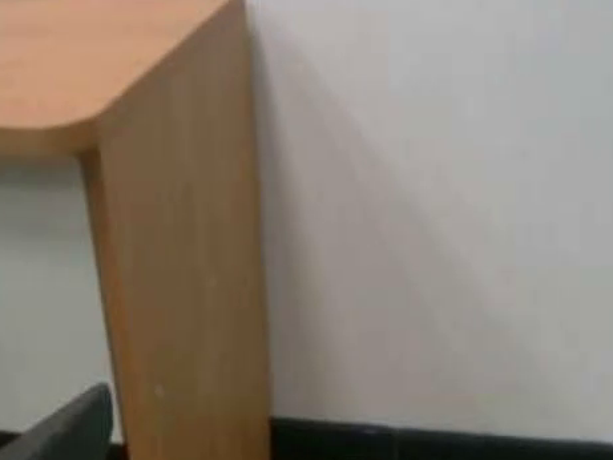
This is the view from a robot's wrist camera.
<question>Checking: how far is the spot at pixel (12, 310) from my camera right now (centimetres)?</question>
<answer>39.3</answer>
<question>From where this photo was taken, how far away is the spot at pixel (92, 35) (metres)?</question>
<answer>0.495</answer>
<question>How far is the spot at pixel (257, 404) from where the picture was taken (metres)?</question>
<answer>0.724</answer>
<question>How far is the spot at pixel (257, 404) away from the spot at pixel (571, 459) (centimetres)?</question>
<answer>38.7</answer>
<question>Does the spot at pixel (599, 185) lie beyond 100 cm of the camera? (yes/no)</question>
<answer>No</answer>
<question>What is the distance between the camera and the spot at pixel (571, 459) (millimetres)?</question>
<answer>764</answer>
